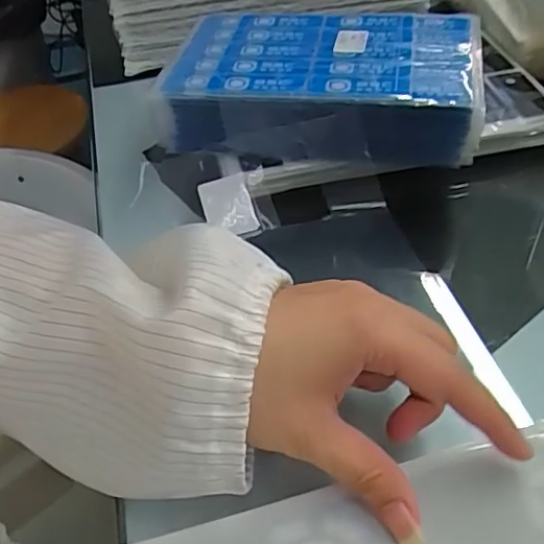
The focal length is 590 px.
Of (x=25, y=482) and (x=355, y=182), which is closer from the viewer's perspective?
(x=355, y=182)

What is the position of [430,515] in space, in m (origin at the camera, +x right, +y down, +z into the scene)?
(0.063, 0.097, 0.235)

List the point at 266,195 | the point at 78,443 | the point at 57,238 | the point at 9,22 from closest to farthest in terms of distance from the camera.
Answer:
the point at 78,443 → the point at 57,238 → the point at 266,195 → the point at 9,22

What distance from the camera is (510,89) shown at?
1.389 ft

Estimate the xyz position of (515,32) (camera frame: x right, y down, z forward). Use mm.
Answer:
(187, -184, 454)

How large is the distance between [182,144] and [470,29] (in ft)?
0.684

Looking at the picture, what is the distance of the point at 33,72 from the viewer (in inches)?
44.49

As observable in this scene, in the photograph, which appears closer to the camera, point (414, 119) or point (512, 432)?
point (512, 432)

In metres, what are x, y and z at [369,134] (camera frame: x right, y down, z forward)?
(0.059, -0.083, 0.357)

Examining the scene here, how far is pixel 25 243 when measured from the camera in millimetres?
282

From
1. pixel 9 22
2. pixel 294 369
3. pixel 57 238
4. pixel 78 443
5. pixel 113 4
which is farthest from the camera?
pixel 9 22

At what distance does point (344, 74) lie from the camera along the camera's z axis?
35.5 centimetres

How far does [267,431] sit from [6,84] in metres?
1.111

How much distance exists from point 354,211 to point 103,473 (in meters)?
0.211

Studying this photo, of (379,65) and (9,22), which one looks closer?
(379,65)

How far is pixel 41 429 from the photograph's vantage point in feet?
0.836

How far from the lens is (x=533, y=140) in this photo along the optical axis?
398mm

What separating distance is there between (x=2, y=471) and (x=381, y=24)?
0.467 meters

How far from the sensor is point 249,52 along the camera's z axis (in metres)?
0.383

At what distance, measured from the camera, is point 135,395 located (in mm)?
223

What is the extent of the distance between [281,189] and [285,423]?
20.3 centimetres

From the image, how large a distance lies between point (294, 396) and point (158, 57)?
14.98 inches

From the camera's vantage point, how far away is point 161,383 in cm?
21.2
